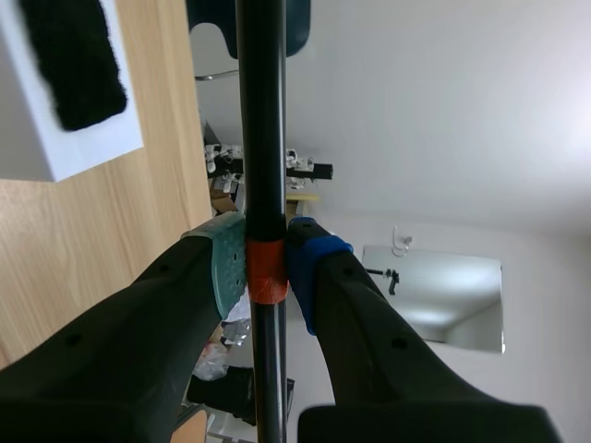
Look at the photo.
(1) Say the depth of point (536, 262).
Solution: 2.320 metres
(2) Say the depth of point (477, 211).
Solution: 2.222 metres
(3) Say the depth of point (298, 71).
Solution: 1.518 metres
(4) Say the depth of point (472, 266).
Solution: 2.353 metres
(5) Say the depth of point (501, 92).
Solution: 1.413 metres
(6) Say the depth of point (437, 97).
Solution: 1.497 metres
